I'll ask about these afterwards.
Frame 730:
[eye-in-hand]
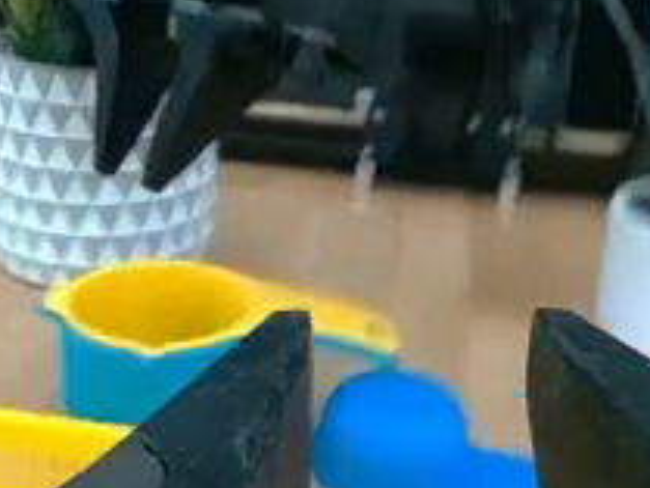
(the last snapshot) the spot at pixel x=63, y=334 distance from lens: 41.2 cm
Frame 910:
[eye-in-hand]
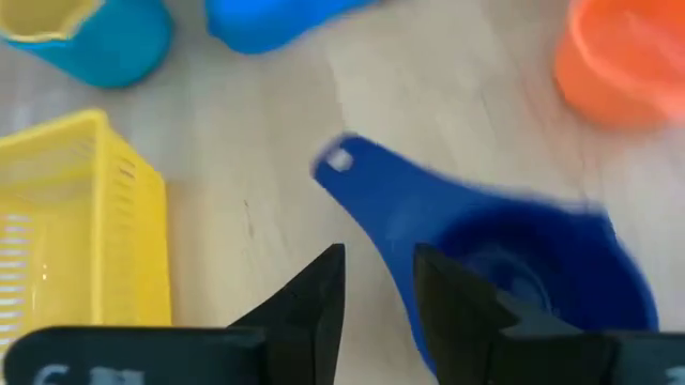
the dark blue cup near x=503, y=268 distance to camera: 15.8 cm
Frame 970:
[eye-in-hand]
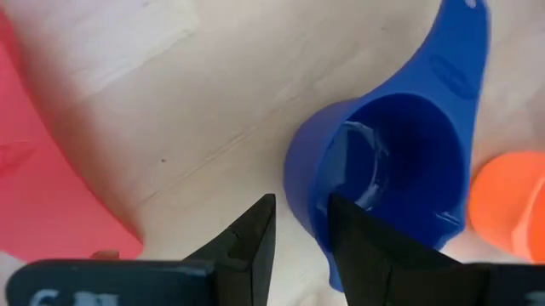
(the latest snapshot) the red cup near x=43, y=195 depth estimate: 8.7 cm
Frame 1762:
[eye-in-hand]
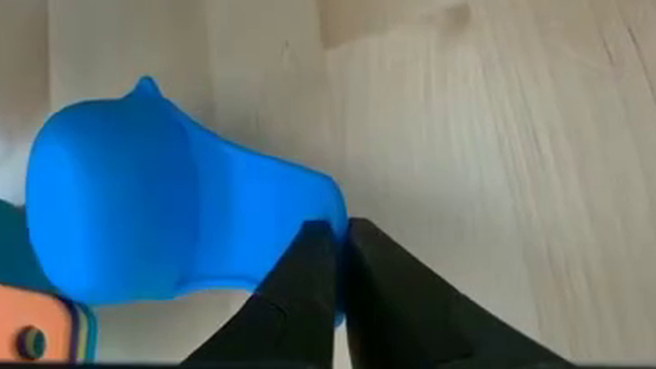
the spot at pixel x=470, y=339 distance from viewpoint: 6.6 cm
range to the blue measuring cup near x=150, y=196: 13.0 cm
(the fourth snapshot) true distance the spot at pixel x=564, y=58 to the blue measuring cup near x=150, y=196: 11.1 cm
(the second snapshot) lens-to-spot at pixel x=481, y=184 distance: 17.6 cm
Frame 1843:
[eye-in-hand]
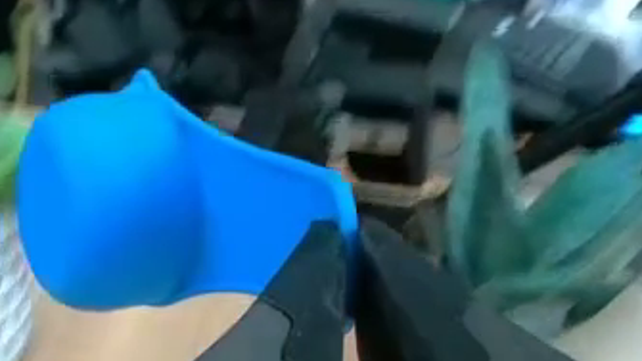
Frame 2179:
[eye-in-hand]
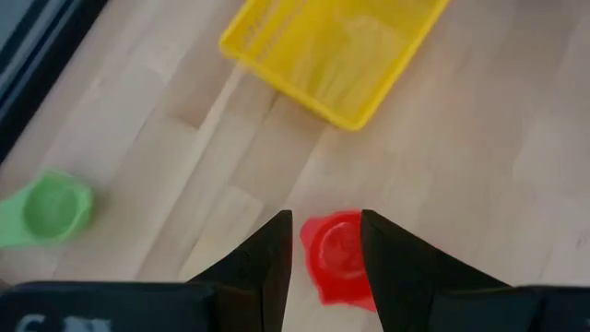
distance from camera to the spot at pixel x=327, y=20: 25.8 cm
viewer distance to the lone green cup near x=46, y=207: 24.0 cm
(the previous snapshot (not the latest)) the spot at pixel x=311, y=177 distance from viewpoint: 11.4 cm
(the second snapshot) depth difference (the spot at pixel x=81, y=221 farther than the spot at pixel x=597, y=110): 5.0 cm
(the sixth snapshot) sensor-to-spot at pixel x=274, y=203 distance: 23.5 cm
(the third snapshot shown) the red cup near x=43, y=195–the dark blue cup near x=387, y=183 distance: 14.9 cm
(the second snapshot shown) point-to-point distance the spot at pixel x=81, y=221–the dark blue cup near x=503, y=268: 24.2 cm
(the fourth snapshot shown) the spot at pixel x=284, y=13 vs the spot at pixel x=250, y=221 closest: the spot at pixel x=250, y=221
